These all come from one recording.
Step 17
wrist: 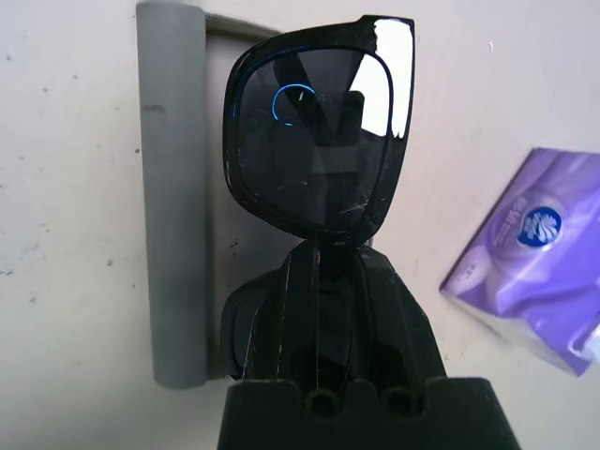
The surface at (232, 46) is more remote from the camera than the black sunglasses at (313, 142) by 1.5 inches.
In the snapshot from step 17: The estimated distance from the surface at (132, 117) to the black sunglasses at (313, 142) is 3.0 inches.
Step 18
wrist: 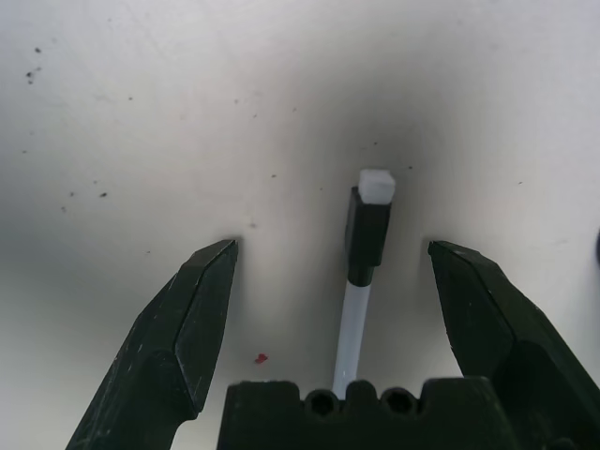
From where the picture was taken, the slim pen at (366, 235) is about 4.8 inches away.
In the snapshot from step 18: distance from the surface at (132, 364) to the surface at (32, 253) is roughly 3.3 inches
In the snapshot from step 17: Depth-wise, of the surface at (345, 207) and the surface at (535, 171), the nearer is the surface at (345, 207).
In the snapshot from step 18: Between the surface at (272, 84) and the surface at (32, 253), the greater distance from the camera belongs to the surface at (32, 253).
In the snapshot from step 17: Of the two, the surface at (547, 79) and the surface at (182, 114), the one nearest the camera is the surface at (182, 114).
